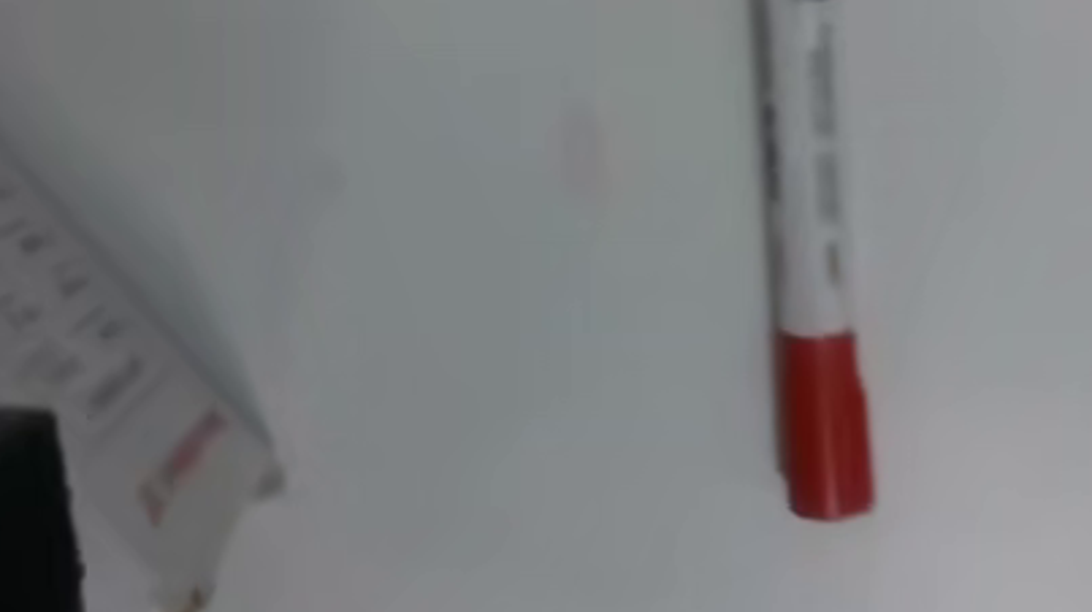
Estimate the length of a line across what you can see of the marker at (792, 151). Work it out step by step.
True size ≈ 1.4 cm
Edge pixels: (766, 153), (839, 148)
Size in the image = √((839 − 766)² + (153 − 148)²) = 73 px
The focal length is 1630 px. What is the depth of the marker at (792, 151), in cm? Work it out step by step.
Distance = focal length × true size ÷ size in the image = 1630 × 1.4 ÷ 73 = 31.3 cm
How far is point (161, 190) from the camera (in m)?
0.32
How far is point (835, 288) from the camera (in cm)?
31.5
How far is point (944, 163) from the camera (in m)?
0.32
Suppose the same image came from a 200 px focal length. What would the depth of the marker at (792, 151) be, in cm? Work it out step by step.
Distance = focal length × true size ÷ size in the image = 200 × 1.4 ÷ 73 = 3.8 cm
